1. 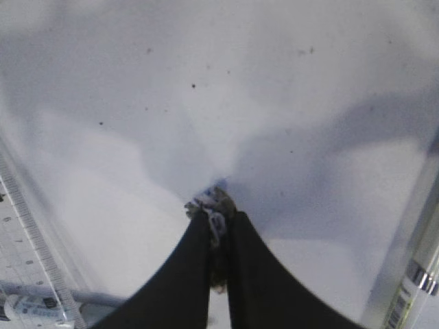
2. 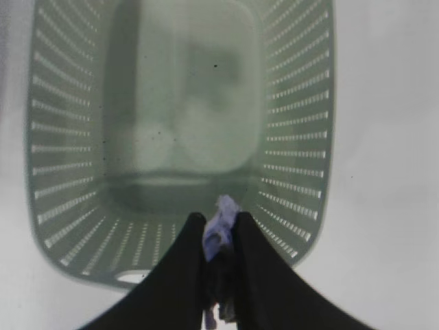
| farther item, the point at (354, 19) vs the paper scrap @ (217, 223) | point at (354, 19) |
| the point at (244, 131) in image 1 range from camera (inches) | 4.6 |
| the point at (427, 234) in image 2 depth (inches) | 11.5 |
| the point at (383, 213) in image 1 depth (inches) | 4.8 |
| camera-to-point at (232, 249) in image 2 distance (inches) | 3.9 |
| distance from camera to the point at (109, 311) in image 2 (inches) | 2.6 |
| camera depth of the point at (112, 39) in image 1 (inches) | 4.3 |
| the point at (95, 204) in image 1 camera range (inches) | 5.4 |
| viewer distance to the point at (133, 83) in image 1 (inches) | 4.5 |
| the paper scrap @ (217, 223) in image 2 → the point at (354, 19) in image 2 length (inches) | 10.0 |
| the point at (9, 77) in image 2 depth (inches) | 9.6 |
